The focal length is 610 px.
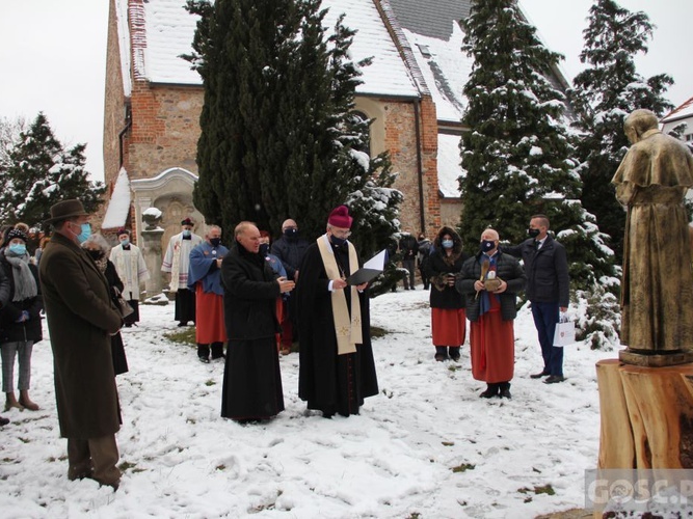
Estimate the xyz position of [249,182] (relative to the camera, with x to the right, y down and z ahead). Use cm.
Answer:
(-142, -114, 889)

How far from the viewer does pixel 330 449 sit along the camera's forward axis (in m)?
4.93

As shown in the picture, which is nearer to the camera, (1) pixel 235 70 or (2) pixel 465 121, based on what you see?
(1) pixel 235 70

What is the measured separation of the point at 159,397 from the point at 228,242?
3050 millimetres

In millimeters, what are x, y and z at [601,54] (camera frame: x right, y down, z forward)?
(7888, -6362, 19002)

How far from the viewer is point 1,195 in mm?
25950

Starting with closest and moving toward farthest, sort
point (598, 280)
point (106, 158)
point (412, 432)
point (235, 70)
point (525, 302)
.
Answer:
point (412, 432), point (235, 70), point (525, 302), point (598, 280), point (106, 158)

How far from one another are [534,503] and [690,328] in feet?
4.98

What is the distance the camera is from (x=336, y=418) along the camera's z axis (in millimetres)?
5663

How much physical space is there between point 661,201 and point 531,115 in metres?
12.0

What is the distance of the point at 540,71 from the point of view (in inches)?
620

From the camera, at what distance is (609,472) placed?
360 centimetres

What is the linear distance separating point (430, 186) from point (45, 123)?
16234mm

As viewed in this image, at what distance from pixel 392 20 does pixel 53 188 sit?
45.8 feet

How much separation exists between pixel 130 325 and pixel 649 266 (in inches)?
359

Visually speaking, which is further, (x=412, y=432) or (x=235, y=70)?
(x=235, y=70)

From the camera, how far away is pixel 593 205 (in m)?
19.2

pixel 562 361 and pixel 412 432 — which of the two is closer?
pixel 412 432

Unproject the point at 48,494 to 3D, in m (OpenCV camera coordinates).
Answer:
(-2.05, 1.62, 4.12)

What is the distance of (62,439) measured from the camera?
17.4 feet

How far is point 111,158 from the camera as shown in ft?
70.7

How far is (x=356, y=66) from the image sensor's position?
31.6ft

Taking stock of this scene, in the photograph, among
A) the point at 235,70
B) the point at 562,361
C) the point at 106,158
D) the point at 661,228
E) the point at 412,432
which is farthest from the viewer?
the point at 106,158
